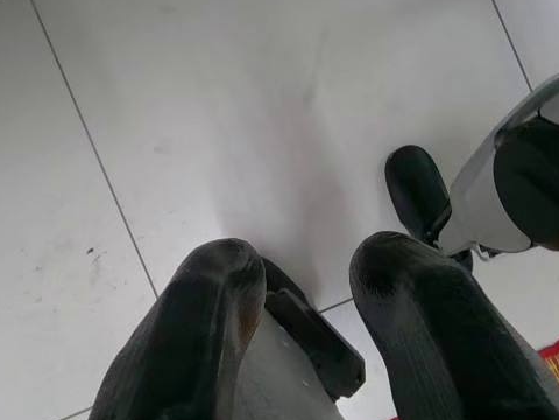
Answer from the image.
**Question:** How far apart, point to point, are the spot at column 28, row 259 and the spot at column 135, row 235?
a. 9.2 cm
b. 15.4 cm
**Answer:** b. 15.4 cm

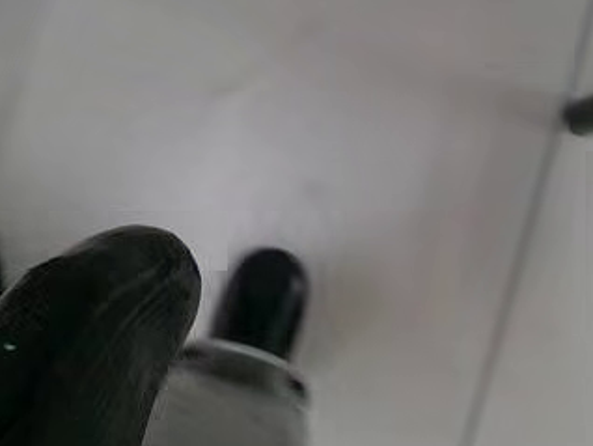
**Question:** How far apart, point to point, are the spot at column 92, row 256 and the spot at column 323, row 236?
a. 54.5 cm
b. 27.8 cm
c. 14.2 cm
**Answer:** a. 54.5 cm

